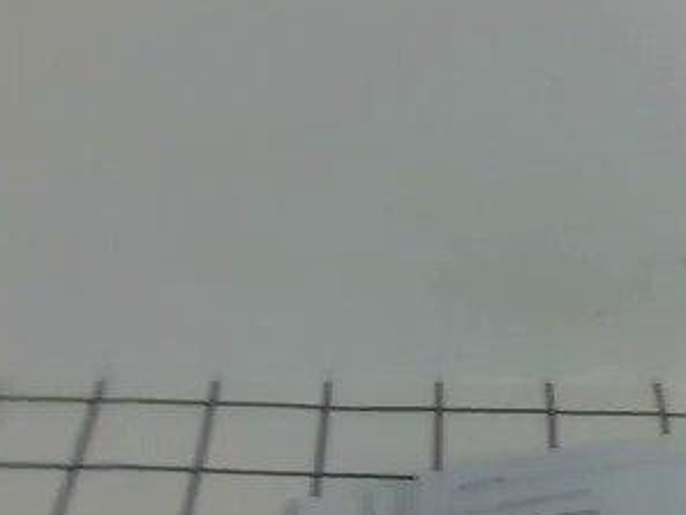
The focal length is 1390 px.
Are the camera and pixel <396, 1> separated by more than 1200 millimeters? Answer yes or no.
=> No
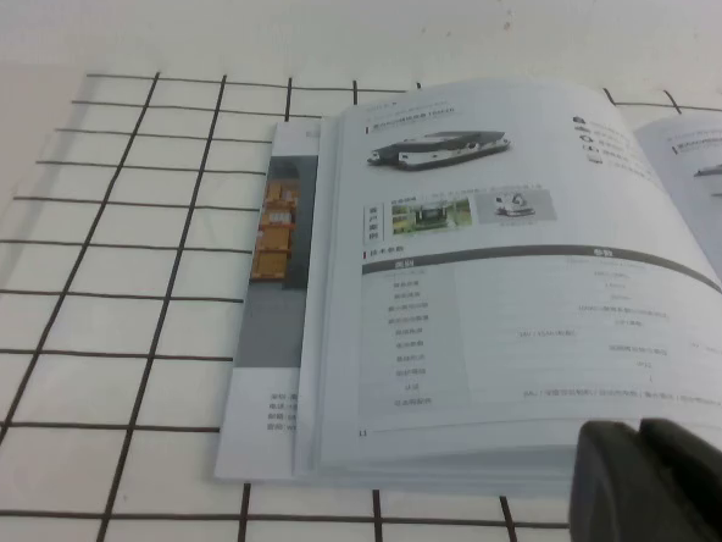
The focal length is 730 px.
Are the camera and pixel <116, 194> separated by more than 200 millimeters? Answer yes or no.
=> Yes
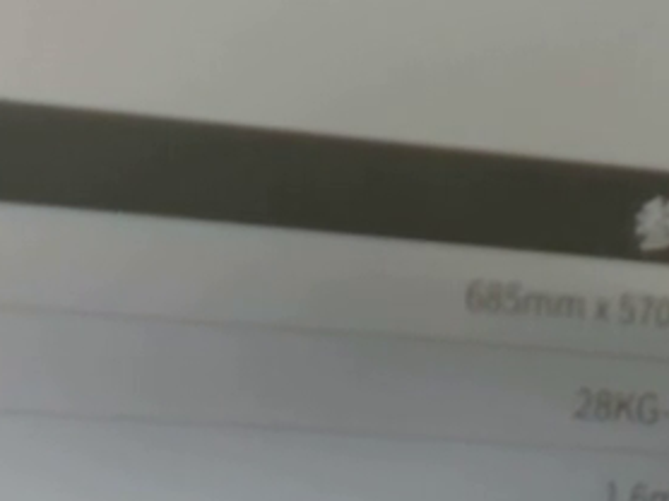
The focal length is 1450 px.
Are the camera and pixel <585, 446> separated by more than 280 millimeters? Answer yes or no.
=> No
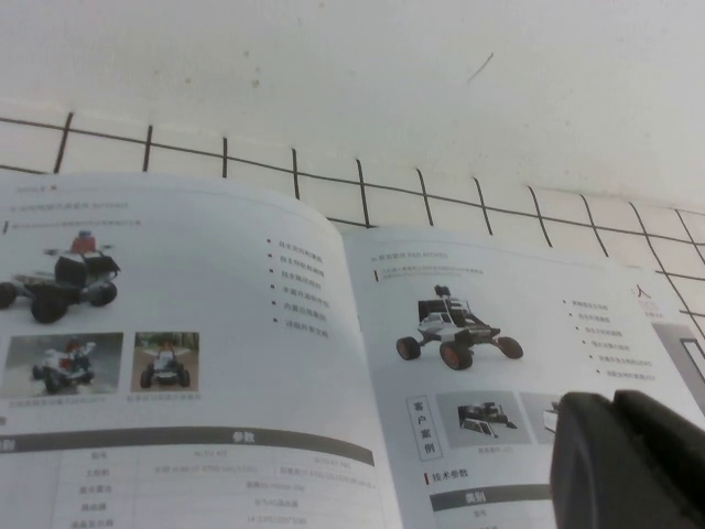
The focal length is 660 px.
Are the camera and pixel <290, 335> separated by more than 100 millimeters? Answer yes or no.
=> Yes
